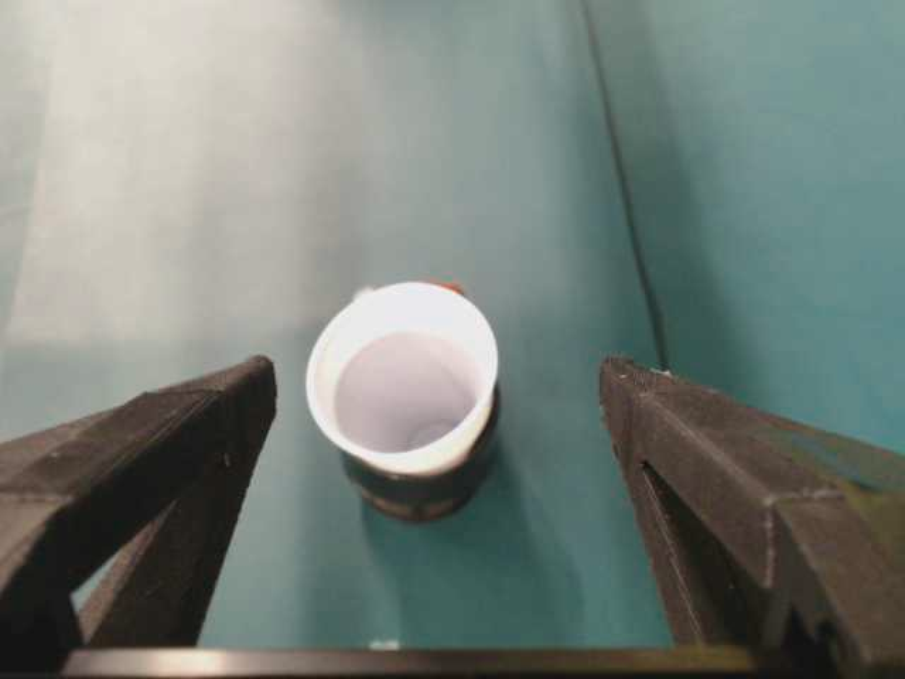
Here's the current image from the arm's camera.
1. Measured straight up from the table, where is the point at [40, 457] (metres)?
0.326
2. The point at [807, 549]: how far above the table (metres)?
0.336
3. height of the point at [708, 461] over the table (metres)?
0.323
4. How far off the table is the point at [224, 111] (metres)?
0.000
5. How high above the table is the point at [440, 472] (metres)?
0.058
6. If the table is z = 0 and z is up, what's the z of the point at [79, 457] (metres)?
0.326
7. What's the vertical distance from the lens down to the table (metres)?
0.397
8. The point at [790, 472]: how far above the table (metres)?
0.329
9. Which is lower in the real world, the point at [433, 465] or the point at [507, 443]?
point at [507, 443]
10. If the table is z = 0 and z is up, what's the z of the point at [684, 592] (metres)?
0.298
